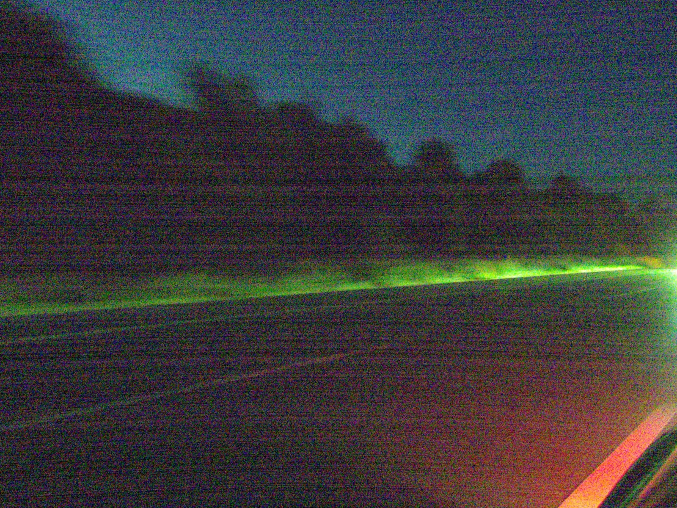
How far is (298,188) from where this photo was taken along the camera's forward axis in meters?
22.2

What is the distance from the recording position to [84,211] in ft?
43.9

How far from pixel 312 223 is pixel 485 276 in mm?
9792

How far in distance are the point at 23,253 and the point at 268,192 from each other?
941 cm

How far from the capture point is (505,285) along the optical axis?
1844cm

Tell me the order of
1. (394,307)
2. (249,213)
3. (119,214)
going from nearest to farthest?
(394,307) → (119,214) → (249,213)

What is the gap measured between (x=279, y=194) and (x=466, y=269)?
10.4 metres

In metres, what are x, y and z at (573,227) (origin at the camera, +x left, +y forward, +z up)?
(-25.29, 46.82, 2.77)

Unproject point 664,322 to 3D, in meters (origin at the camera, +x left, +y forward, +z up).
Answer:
(-6.95, 9.42, -1.40)

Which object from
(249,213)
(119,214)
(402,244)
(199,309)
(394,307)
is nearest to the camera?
(199,309)

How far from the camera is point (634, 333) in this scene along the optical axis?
7.99m

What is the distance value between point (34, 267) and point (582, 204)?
187 ft

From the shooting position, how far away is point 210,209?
1579cm

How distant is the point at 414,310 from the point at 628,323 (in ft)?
14.3

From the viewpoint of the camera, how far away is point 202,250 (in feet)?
51.1

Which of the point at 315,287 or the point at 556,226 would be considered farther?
the point at 556,226

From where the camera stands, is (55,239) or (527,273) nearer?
(55,239)

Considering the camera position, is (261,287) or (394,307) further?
(261,287)

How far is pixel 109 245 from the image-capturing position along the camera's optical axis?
44.7 feet

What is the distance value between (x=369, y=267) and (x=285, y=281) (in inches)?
164

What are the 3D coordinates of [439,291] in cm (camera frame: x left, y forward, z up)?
(-361, 1539, -129)

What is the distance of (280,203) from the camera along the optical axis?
743 inches

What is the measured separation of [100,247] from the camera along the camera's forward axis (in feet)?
42.4
